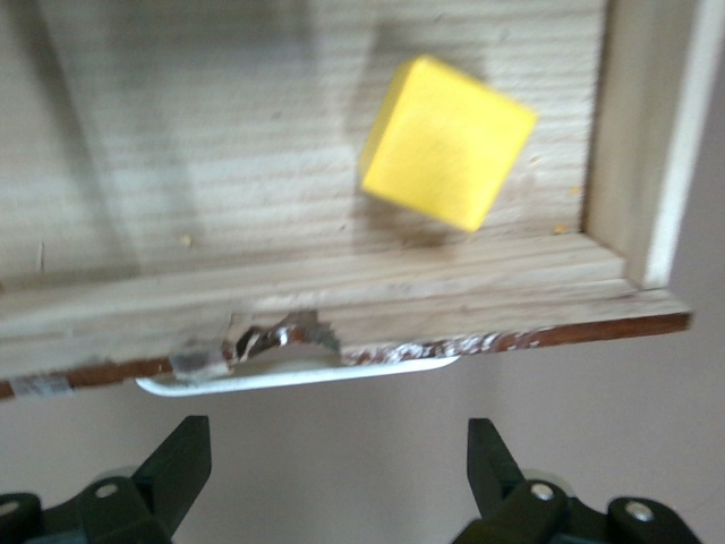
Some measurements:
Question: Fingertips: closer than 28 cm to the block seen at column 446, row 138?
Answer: Yes.

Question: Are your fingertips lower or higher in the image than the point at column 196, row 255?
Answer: Lower.

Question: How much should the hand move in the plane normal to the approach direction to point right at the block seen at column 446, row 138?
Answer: Right 4.9 cm, up 12.4 cm.

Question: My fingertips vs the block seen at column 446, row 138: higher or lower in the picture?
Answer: Lower.

